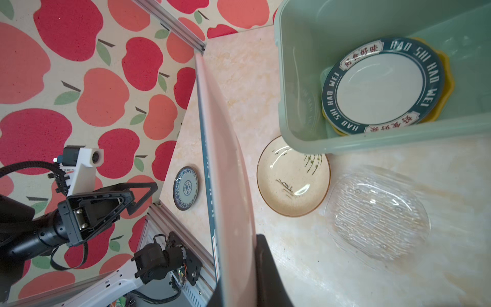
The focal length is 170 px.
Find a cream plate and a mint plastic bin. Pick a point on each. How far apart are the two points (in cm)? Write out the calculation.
Cream plate: pixel (294, 175), depth ~ 41.3 cm
Mint plastic bin: pixel (319, 28), depth ~ 31.8 cm
Difference in the image plane ~ 27.0 cm
Depth difference = 41.3 - 31.8 = 9.5 cm
Distance = sqrt(difference in the image plane**2 + depth difference**2) = sqrt(27.0**2 + 9.5**2) = 28.6 cm
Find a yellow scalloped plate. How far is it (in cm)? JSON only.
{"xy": [435, 110], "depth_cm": 26.9}
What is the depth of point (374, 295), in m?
0.294
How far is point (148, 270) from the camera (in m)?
0.470
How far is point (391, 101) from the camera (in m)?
0.306
